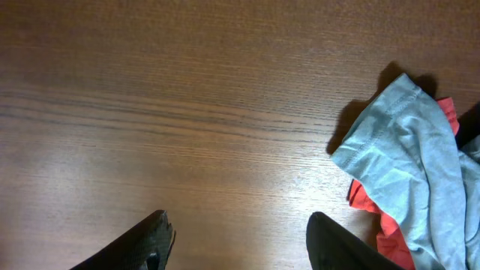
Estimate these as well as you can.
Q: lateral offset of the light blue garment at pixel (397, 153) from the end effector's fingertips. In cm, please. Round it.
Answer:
14 to the right
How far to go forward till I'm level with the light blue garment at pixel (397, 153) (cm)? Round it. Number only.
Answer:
12
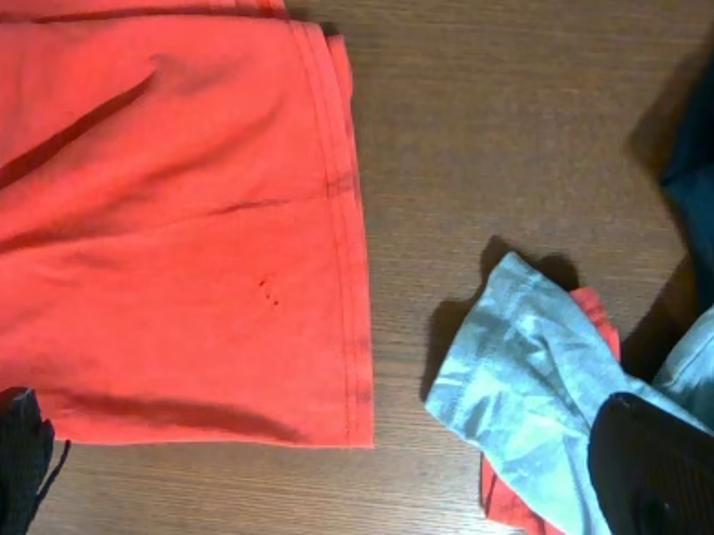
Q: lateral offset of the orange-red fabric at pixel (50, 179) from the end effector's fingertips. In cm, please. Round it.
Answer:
15 to the left
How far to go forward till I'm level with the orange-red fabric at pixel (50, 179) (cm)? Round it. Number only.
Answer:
24
